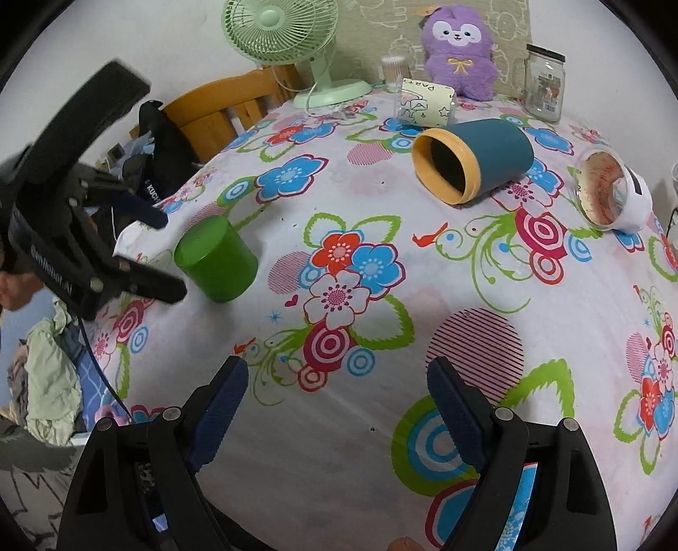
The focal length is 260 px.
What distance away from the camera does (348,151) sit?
26.9 cm

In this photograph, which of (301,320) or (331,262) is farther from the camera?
(331,262)

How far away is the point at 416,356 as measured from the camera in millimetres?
132

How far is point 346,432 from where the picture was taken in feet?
0.386

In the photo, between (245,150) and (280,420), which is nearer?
(280,420)

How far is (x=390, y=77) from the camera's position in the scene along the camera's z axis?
409 millimetres

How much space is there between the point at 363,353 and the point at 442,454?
0.230 feet

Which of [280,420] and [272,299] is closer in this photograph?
[280,420]

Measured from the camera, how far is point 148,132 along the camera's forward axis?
68.6 cm

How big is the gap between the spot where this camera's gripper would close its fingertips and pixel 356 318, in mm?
33

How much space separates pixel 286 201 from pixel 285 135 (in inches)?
7.62

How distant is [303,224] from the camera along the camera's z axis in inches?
8.37

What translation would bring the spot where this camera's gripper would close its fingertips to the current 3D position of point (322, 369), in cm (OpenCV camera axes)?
(-0.9, 0.8, 1.1)

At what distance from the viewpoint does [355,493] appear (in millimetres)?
98

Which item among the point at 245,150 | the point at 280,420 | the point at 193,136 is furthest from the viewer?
the point at 193,136

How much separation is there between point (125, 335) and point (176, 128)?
91.2 centimetres

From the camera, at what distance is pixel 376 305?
0.155 meters

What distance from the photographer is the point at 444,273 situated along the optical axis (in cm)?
15.6

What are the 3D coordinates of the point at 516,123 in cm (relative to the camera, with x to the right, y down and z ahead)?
(27.2, -25.3, 26.3)

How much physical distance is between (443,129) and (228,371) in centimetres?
20.5

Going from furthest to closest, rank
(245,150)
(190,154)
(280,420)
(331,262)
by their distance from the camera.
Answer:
(190,154) > (245,150) > (331,262) > (280,420)

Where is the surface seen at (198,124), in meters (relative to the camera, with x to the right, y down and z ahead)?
(-0.487, -0.585, 0.686)

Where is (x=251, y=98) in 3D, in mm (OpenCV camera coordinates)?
(-240, -541, 561)

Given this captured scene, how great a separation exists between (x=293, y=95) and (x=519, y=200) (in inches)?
23.67

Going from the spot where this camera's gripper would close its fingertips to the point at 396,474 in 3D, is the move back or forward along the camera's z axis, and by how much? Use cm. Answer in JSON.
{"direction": "back", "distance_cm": 2.9}

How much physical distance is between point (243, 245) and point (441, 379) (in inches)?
6.11

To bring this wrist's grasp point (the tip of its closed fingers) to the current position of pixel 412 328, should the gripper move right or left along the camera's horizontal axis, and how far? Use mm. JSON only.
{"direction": "right", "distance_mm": 41}
